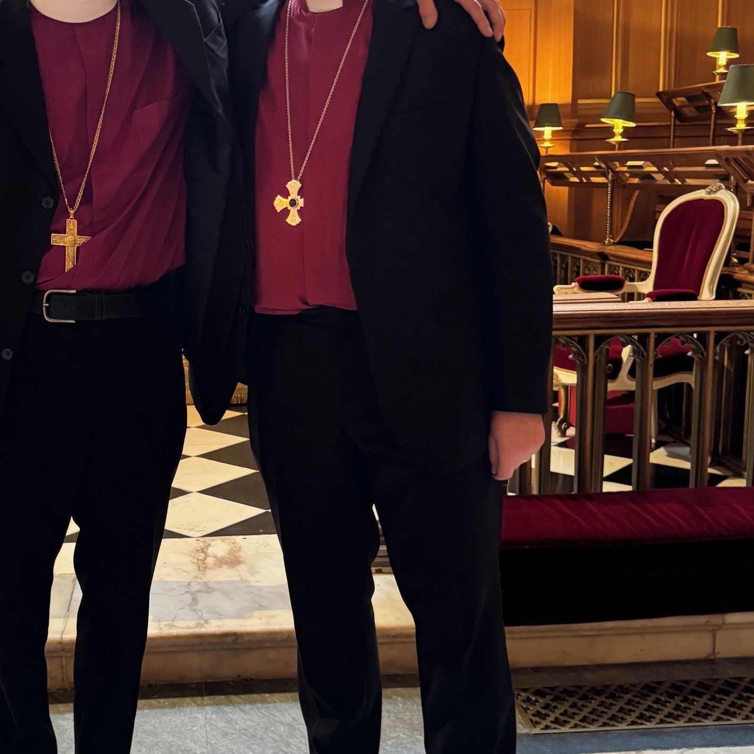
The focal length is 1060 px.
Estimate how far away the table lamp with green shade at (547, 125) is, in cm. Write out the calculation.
Endpoints: (542, 103), (551, 150)
Real span ≈ 36.8 cm
Span in the image = √((551 − 542)² + (150 − 103)²) = 48 px
Distance from the camera = focal length × real span / span in the image = 1060 × 36.8 / 48 = 812.7 cm
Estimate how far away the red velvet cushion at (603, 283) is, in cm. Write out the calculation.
Endpoints: (575, 283), (624, 283)
Real span ≈ 24.4 cm
Span in the image = 624 − 575 = 49 px
Distance from the camera = focal length × real span / span in the image = 1060 × 24.4 / 49 = 527.8 cm
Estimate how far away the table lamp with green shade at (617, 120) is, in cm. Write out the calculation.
Endpoints: (635, 98), (612, 141)
Real span ≈ 36.8 cm
Span in the image = √((635 − 612)² + (141 − 98)²) = 49 px
Distance from the camera = focal length × real span / span in the image = 1060 × 36.8 / 49 = 796.1 cm
